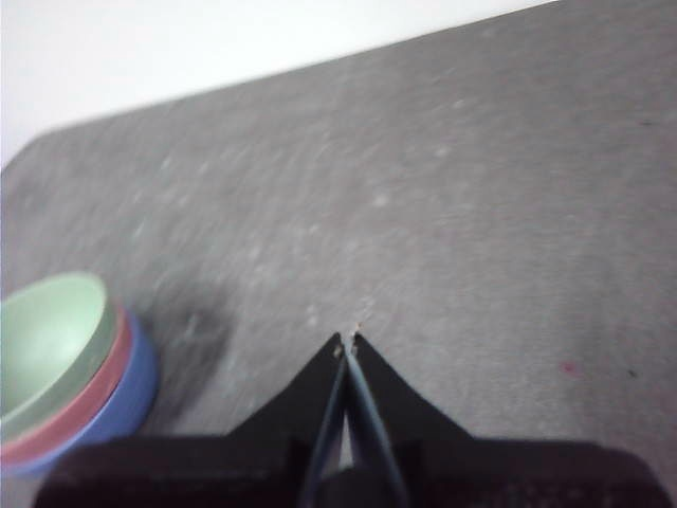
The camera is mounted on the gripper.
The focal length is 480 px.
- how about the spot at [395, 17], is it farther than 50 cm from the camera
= Yes.
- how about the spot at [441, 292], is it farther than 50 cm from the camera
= No.
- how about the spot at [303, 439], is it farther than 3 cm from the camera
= Yes.
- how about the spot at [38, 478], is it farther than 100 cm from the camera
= No.
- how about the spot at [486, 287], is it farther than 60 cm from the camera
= No.
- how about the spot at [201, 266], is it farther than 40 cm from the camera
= Yes.
